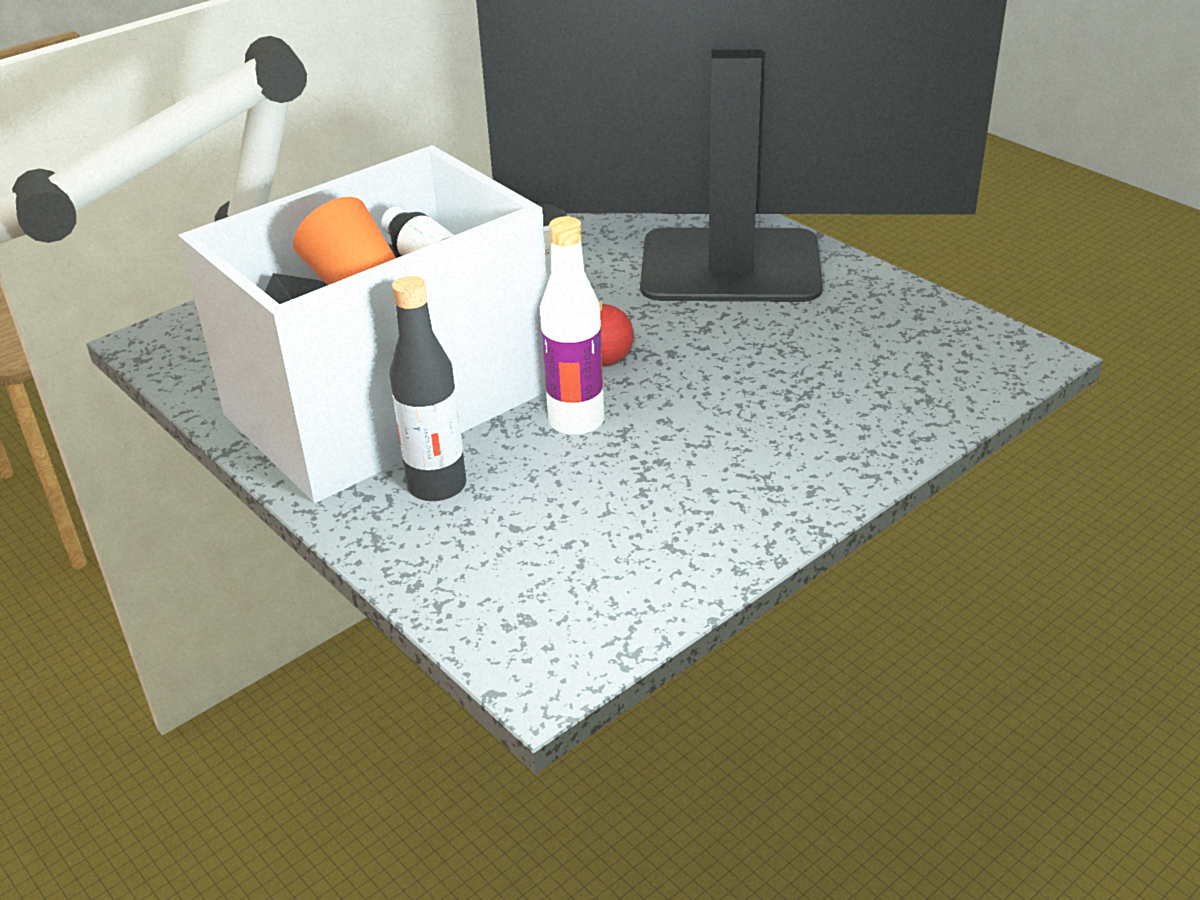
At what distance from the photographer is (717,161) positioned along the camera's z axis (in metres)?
1.57

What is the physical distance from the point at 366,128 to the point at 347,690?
3.145 feet

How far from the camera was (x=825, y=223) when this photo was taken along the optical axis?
11.856 feet

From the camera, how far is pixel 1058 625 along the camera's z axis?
240.5 centimetres

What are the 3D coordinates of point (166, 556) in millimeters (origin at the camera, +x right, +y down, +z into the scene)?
(-678, 167, 2115)

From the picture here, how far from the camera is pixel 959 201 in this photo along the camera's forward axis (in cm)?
160.5

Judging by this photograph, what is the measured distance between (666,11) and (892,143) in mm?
304

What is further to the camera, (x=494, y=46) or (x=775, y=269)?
(x=775, y=269)

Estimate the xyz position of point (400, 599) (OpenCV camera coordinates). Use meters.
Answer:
(-0.182, 0.136, 1.231)

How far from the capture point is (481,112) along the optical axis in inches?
84.26

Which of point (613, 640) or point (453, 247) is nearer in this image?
point (613, 640)

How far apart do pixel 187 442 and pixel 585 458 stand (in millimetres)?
435

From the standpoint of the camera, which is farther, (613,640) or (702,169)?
(702,169)

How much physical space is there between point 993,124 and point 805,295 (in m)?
2.67

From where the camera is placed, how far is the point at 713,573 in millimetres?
1244

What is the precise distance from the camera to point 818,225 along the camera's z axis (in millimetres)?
3606

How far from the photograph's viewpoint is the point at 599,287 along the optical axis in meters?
1.66

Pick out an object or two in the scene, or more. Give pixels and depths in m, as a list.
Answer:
- bottle (571, 336): 1.347 m
